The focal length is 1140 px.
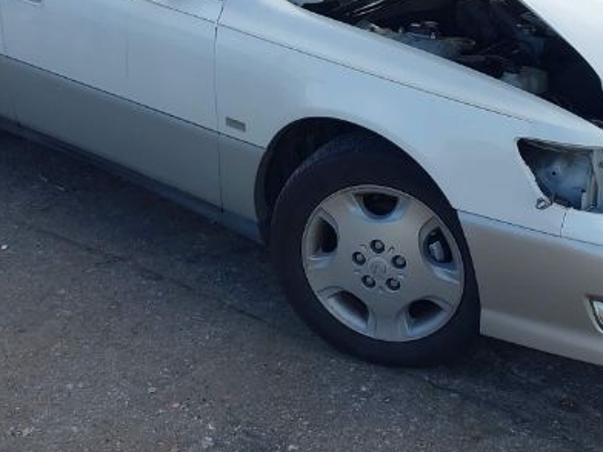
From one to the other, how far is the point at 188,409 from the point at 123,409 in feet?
0.63

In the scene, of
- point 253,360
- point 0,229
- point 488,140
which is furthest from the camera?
point 0,229

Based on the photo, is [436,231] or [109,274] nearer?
[436,231]

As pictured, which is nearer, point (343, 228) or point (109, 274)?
point (343, 228)

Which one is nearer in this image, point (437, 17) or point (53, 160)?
point (437, 17)

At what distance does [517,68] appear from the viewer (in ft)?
11.4

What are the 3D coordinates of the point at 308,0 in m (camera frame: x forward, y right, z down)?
(3.54, 0.02, -0.71)

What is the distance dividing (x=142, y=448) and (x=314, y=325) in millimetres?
690

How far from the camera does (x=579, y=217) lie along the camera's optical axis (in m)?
2.96

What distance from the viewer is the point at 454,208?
3138mm

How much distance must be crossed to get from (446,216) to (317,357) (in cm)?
74

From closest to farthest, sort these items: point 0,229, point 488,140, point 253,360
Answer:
point 488,140 < point 253,360 < point 0,229

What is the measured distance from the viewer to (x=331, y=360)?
366cm

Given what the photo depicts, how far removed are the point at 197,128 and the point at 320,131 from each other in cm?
47

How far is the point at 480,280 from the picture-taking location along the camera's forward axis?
318 centimetres

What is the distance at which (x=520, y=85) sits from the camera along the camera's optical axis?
3.34 meters

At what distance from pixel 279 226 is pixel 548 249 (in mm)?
959

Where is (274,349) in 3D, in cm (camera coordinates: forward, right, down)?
(374, -8, 40)

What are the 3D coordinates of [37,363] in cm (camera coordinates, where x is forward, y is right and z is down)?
(373, -83, 43)

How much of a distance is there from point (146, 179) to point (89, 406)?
0.98m

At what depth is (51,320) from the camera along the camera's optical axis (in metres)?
3.99

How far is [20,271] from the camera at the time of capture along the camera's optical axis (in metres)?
4.33

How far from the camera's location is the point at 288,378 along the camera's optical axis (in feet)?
11.7
